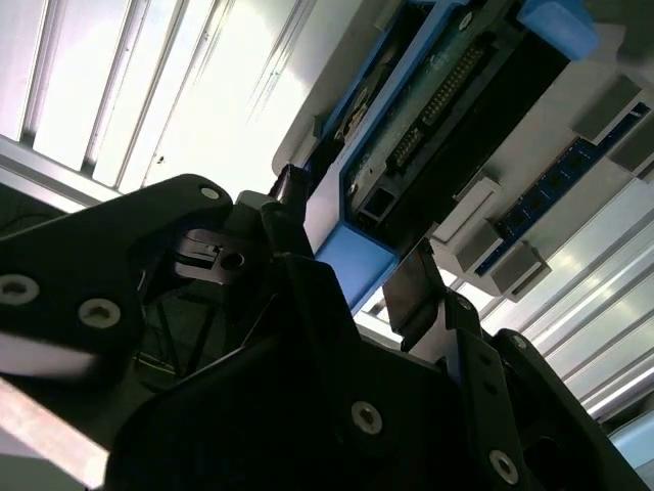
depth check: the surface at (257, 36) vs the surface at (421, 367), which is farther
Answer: surface at (257, 36)
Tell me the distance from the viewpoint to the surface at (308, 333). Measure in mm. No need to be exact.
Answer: 74
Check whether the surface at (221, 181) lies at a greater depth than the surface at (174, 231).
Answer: Yes.
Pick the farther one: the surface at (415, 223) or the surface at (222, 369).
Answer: surface at (415, 223)
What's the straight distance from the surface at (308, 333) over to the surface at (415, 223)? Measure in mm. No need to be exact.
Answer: 57
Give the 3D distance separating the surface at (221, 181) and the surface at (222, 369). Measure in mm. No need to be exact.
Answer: 226
